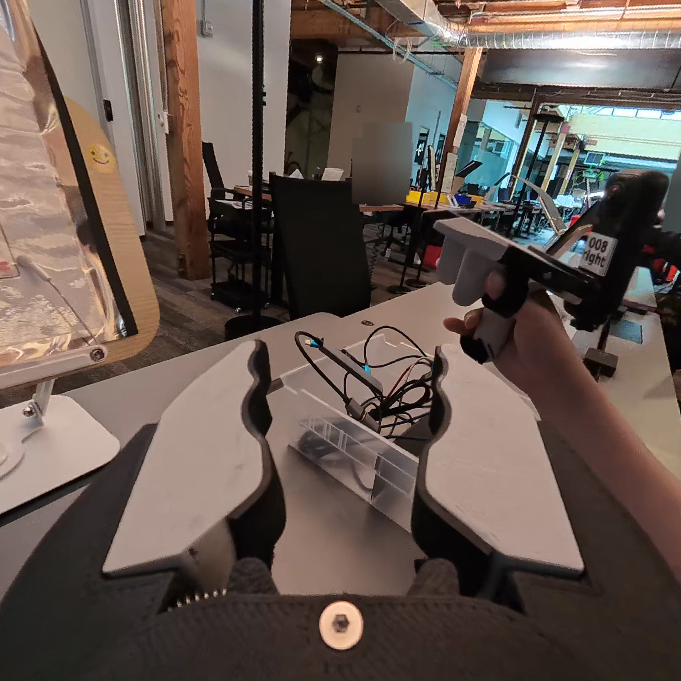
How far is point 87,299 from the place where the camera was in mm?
348

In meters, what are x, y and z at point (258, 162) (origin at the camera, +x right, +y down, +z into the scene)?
(-0.398, -0.850, 1.881)

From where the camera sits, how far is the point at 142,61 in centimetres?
392.3

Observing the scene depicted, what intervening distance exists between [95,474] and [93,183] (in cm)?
28.7

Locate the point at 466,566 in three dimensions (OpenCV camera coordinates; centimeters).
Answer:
(2.3, 4.1, 6.3)

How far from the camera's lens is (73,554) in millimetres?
61

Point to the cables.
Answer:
(409,393)

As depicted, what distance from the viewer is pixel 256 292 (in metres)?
2.153

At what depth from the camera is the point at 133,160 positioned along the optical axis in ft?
12.208

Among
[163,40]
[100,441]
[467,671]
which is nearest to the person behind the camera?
[467,671]

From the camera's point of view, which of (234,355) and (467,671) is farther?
(234,355)

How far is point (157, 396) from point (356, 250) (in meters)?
0.899

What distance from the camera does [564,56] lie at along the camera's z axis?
5151mm

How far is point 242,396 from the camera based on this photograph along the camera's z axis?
9.8 cm

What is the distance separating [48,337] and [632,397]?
3.342 ft

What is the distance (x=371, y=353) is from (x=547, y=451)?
482 millimetres

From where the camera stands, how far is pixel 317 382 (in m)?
0.479
